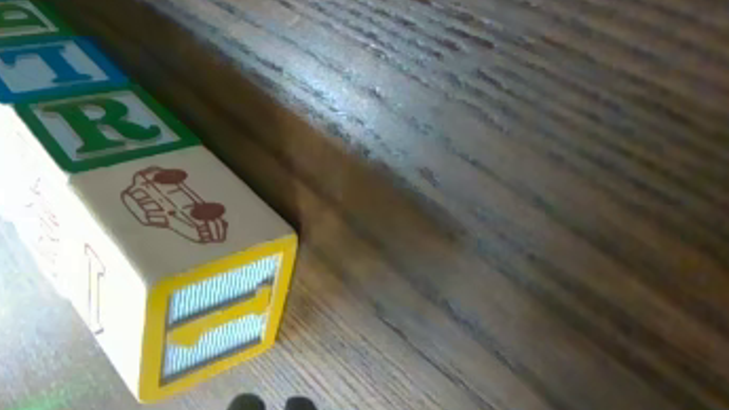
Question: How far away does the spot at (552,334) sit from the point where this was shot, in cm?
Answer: 8.9 cm.

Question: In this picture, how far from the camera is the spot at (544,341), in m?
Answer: 0.090 m.

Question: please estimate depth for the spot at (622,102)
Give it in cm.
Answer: 7.6 cm.

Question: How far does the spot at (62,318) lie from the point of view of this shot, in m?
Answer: 0.229 m.

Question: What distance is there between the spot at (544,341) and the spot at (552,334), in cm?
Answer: 0.2 cm.

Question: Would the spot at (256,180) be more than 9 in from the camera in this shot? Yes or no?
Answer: No.

